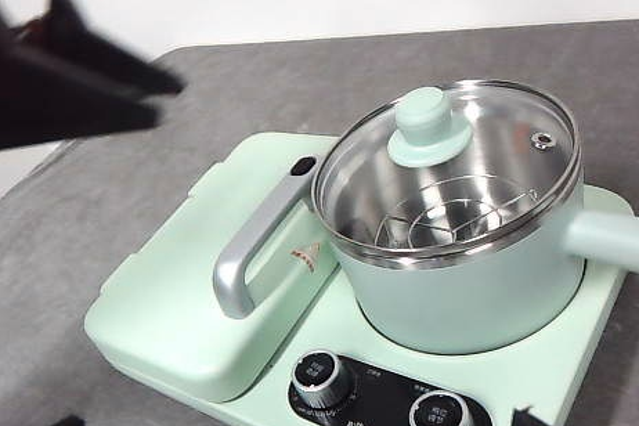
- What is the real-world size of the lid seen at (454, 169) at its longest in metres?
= 0.152
